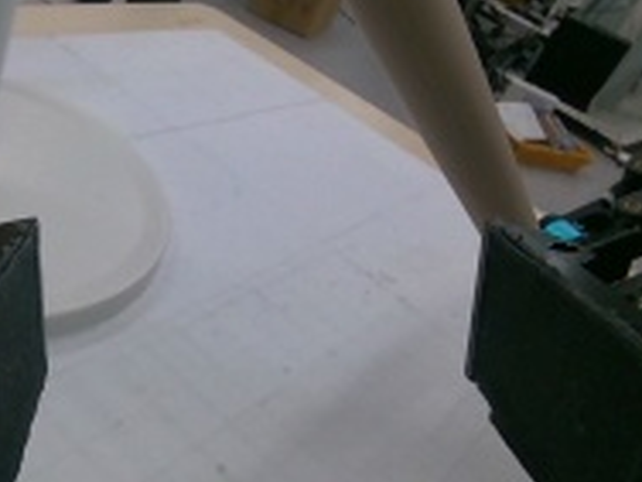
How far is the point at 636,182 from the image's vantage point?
26.8 cm

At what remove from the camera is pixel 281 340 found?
0.344 meters

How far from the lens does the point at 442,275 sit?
46.3 cm

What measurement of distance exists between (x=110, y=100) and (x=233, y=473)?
0.285 meters

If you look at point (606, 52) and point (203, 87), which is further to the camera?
point (606, 52)

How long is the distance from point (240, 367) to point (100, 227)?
0.303 ft

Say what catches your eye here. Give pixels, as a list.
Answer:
- handle (404, 18)

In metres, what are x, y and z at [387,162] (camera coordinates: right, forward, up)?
(0.047, 0.571, 0.059)

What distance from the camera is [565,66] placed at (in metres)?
3.606

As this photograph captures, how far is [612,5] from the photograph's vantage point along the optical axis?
12.633 ft

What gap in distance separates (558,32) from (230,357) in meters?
3.550

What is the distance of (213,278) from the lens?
35.8cm

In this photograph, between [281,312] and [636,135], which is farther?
[636,135]

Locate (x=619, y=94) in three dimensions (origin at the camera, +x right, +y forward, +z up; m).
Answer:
(1.416, 3.895, 0.713)

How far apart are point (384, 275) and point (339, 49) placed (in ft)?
9.503

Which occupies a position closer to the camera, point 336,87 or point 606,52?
point 336,87

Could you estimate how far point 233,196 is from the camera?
0.433 metres

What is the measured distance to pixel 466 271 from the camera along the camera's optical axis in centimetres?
48.0
